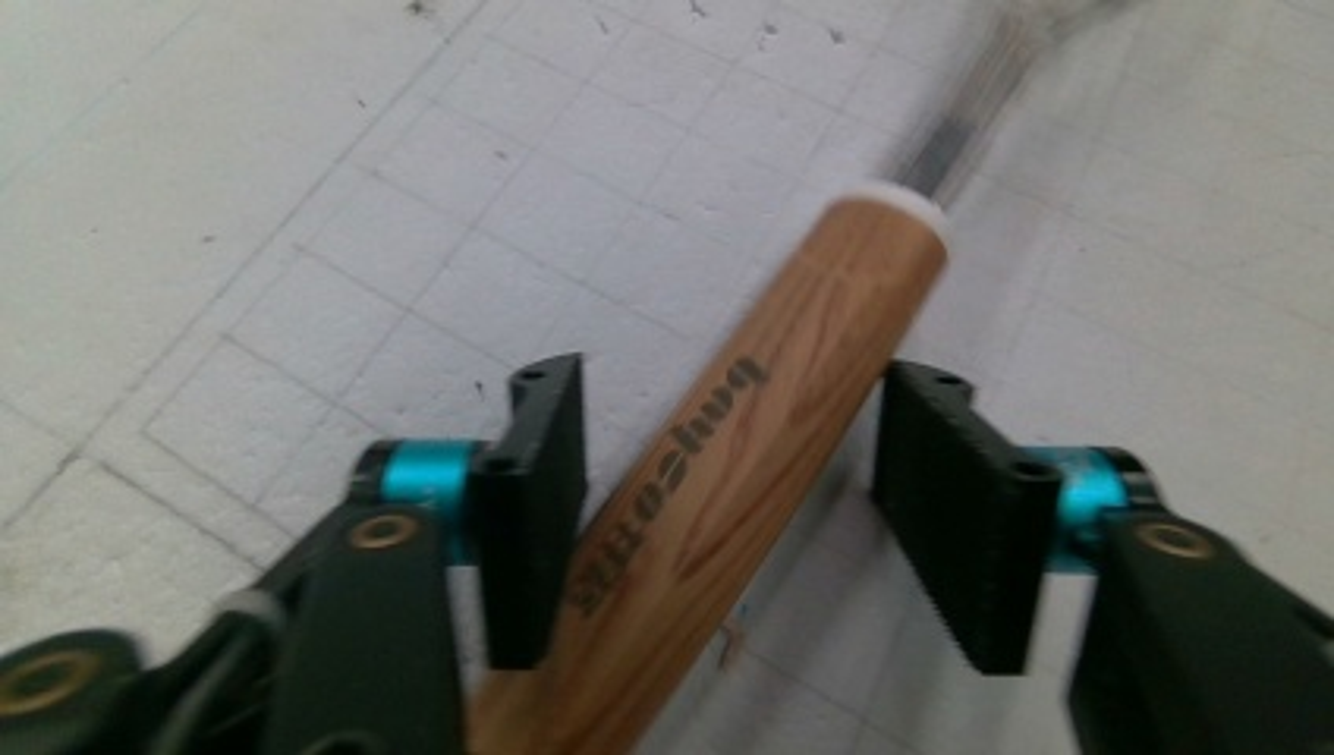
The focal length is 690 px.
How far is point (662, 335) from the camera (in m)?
0.120
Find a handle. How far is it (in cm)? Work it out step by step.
Pixel: (740, 486)
Edges: (646, 451), (777, 537)
Size in pixels = sqrt((777 - 646)^2 + (537 - 451)^2) = 157 px
Real size ≈ 2.0 cm
Distance = focal length * real size / size in pixels = 690 * 2.0 / 157 = 8.8 cm
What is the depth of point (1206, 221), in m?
0.132
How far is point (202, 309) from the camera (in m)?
0.120
